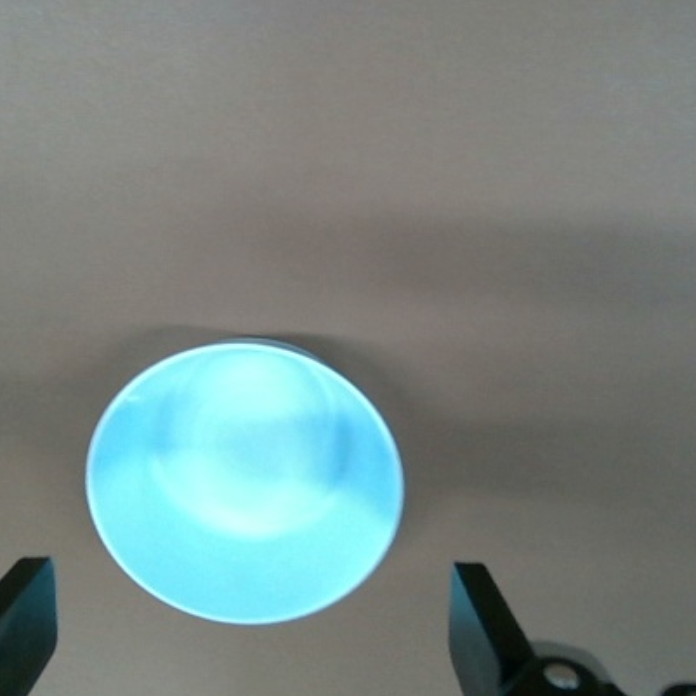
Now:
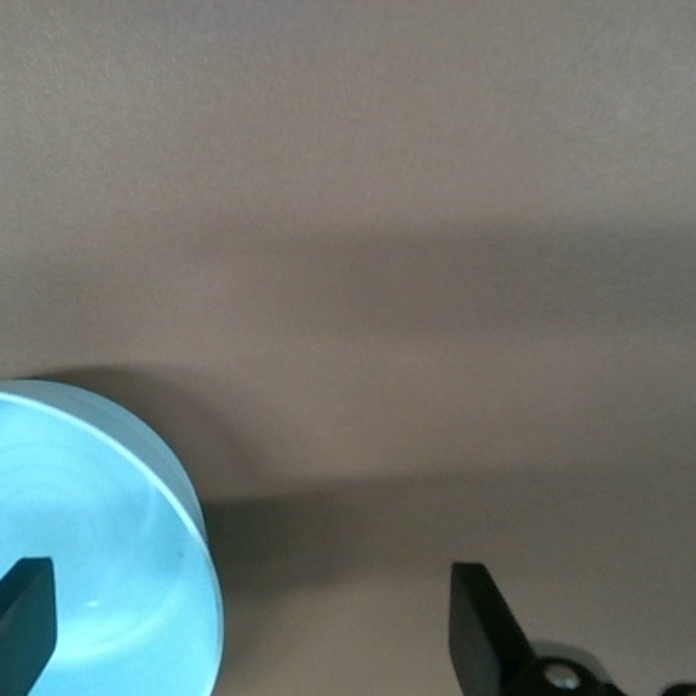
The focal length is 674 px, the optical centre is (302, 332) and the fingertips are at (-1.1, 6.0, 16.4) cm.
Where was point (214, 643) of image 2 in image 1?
[387, 523]
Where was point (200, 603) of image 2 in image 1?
[362, 499]
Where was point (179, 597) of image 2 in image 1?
[339, 496]
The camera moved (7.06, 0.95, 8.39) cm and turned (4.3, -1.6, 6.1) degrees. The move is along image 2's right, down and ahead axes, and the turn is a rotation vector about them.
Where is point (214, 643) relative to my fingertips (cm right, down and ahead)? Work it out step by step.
In image 1: (387, 523)
Lens distortion: small
With the camera's turn undone = (387, 523) rotated by (-4.3, 1.6, -6.1) degrees = (432, 568)
Shift in x = 432 - 214 = 218 px
Pixels from centre = 432 - 302 = 130 px
Depth = (focal length * move right - pixels from centre * move ahead) / shift = (674 * 7.06 - 130 * 8.39) / 218 = (4758.44 - 1090.7) / 218 = 3667.74 / 218 = 16.8 cm
Right of the camera = (x - centre x) * depth / focal length = (214 - 302) * 16.8 / 674 = -2.2 cm
Down from the camera = (y - centre y) * depth / focal length = (643 - 332) * 16.8 / 674 = 7.8 cm
Offset = (right, down, depth) - fingertips = (-2.2, 7.8, 16.8) - (-1.1, 6.0, 16.4) = (-1.1, 1.8, 0.4) cm
Would closing now pinch that exact spot? no
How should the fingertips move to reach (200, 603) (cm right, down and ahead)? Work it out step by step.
In image 1: (362, 499)
Lens distortion: small
With the camera's turn undone = (362, 499) rotated by (-4.3, 1.6, -6.1) degrees = (403, 546)
Shift in x = 403 - 200 = 203 px
Pixels from centre = 403 - 302 = 101 px
Depth = (focal length * move right - pixels from centre * move ahead) / shift = (674 * 7.06 - 101 * 8.39) / 203 = (4758.44 - 847.39) / 203 = 3911.05 / 203 = 19.3 cm
Right of the camera = (x - centre x) * depth / focal length = (200 - 302) * 19.3 / 674 = -2.9 cm
Down from the camera = (y - centre y) * depth / focal length = (603 - 332) * 19.3 / 674 = 7.8 cm
Offset = (right, down, depth) - fingertips = (-2.9, 7.8, 19.3) - (-1.1, 6.0, 16.4) = (-1.8, 1.8, 2.9) cm
Would closing now pinch that exact spot? no
